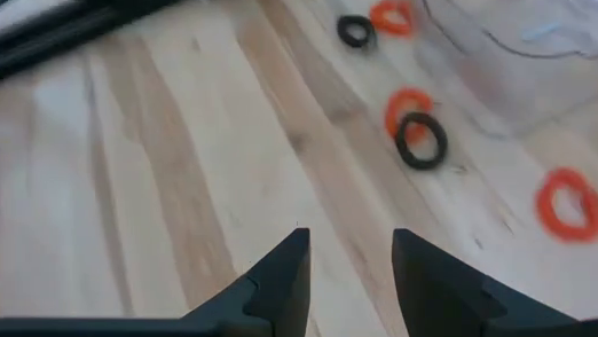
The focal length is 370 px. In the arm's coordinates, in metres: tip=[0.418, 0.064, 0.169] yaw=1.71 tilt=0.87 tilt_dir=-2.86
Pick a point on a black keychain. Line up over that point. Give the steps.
Black keychain: at (421, 118)
Spot straight below the gripper: (372, 322)
Gap right in the image ≈ 0.052 m
Gap up in the image ≈ 0.164 m
Image right, in the arm's axes = (cos(yaw), sin(yaw)) = (cos(1.71), sin(1.71)) = (-0.139, 0.990)
Image up, in the arm's axes = (-sin(yaw), cos(yaw)) = (-0.990, -0.139)
Move = gap right · image right + gap up · image up = 0.052 · (-0.139, 0.990) + 0.164 · (-0.990, -0.139) = (-0.170, 0.029) m
Goal = tip + move = (0.418, 0.064) + (-0.170, 0.029) = (0.248, 0.093) m
Length of the move = √((-0.170)² + 0.029²) = 0.172 m
Lined up before moving (within 0.02 m)? 0.172 ≥ 0.02, so no
